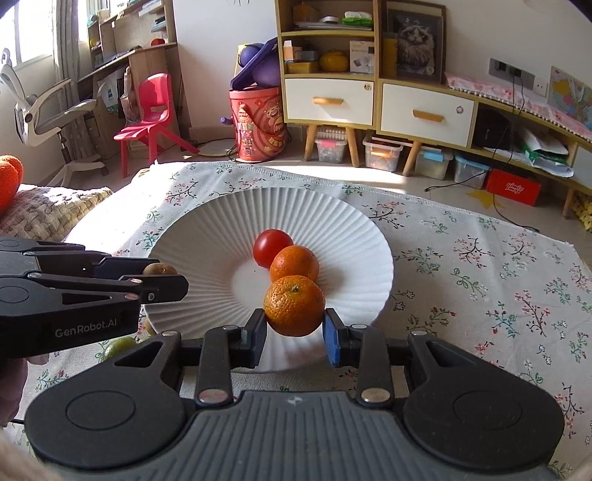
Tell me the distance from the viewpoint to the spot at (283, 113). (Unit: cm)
Approx. 107.0 cm.
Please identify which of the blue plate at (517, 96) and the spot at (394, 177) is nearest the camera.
Not in this picture.
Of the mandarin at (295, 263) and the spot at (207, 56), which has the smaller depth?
The mandarin at (295, 263).
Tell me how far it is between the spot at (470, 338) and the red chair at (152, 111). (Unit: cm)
Approx. 166.3 cm.
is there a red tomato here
Yes.
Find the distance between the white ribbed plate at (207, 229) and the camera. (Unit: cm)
Approx. 27.1 cm.
